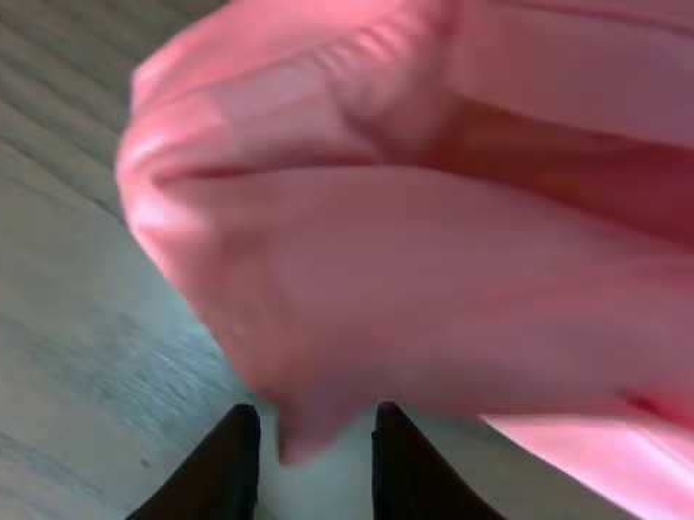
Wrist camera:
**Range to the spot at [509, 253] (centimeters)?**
Roughly 9.7 cm.

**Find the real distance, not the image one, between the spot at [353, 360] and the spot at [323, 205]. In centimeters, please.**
My estimate is 3.6 cm.

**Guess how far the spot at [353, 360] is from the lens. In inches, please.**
Maybe 4.1 in.

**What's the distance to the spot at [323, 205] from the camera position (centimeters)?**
I'd estimate 9.4 cm.

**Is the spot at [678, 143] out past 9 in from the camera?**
no

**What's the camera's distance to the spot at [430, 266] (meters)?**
It's roughly 0.098 m from the lens.

